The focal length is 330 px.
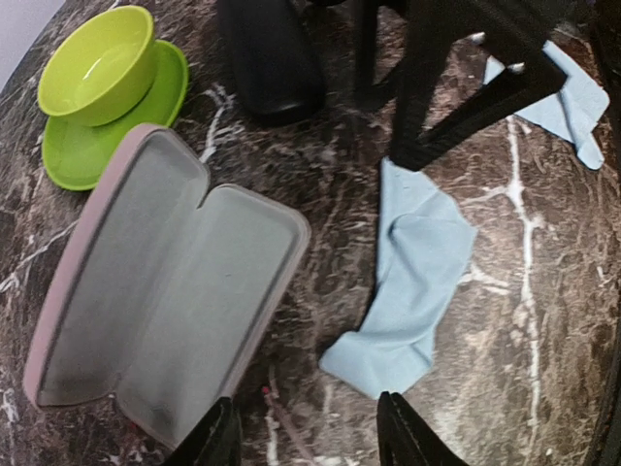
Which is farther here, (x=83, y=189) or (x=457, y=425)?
(x=83, y=189)

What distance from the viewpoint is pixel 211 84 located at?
0.242 metres

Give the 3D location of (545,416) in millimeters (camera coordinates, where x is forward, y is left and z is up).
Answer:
(156, -161, -121)

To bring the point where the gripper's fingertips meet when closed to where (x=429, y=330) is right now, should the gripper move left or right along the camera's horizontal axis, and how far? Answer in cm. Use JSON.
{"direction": "right", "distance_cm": 6.9}

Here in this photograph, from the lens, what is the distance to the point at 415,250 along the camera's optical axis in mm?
184

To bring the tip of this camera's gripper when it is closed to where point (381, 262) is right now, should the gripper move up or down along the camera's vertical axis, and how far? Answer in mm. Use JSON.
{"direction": "up", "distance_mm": 38}

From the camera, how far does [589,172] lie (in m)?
0.193

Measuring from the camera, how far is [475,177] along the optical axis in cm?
20.2

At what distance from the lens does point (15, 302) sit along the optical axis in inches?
8.37

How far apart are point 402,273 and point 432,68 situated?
121mm

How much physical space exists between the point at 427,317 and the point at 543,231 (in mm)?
107

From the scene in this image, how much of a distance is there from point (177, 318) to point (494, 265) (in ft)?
0.668

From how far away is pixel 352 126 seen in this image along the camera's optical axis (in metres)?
0.219

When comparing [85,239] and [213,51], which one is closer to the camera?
[85,239]

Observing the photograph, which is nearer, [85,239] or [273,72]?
[85,239]

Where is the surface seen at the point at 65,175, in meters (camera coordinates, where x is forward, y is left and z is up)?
(0.220, 0.191, 0.048)

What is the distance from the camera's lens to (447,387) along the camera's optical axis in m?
0.171

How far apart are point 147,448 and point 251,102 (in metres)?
0.239

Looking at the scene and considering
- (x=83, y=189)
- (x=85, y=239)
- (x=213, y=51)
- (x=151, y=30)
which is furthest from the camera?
(x=213, y=51)

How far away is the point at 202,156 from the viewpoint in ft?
0.738

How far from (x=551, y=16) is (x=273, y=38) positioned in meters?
0.182

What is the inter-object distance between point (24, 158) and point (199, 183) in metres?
0.232

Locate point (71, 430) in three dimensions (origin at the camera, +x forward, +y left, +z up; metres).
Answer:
(0.182, 0.178, -0.151)

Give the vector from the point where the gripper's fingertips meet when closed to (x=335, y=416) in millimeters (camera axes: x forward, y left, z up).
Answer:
(82, -17, -52)

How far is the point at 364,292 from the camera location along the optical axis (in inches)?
7.53

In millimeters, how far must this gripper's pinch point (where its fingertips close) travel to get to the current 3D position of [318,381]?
94

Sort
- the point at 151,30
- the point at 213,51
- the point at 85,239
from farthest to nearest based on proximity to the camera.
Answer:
the point at 213,51 → the point at 151,30 → the point at 85,239
